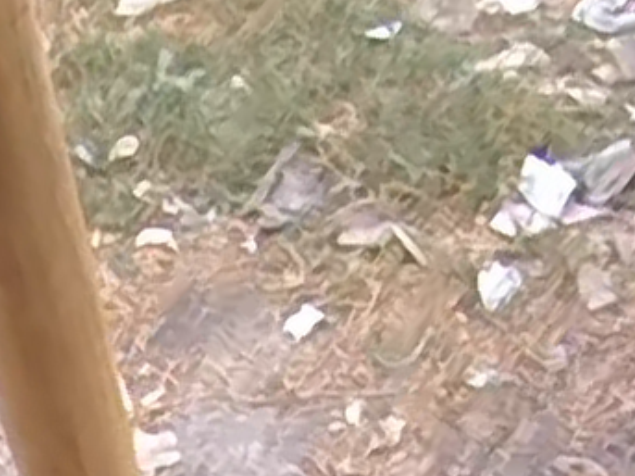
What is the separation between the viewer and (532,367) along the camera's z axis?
125.9 centimetres

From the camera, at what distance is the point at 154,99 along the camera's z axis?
5.258ft

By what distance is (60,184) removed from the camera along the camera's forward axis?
408 mm

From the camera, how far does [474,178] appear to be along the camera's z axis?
4.770 feet

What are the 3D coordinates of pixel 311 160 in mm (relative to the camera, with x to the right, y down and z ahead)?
(-6, -86, 1505)

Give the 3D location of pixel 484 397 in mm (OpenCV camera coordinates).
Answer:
(152, 146, 1234)

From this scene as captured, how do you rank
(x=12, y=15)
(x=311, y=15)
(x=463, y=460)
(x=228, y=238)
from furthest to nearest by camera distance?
(x=311, y=15), (x=228, y=238), (x=463, y=460), (x=12, y=15)

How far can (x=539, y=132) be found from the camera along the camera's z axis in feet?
4.92

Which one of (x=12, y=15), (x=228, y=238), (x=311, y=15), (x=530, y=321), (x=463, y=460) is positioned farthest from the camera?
(x=311, y=15)

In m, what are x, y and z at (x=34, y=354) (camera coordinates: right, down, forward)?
(-0.092, 0.038, 0.431)

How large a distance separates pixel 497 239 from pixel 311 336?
8.98 inches

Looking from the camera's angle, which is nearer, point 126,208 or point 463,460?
point 463,460

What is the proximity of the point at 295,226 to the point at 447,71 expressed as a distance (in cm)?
30.1

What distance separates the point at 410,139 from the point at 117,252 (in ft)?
1.13

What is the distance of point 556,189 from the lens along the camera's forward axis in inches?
55.83

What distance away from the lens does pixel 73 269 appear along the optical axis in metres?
0.42

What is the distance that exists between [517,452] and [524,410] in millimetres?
58

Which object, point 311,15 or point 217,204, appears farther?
point 311,15

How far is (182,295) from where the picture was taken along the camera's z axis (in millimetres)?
1403

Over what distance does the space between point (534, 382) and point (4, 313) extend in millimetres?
886

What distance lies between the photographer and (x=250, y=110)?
1.61 m

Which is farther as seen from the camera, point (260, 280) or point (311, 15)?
point (311, 15)

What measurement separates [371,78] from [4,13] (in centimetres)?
127.2
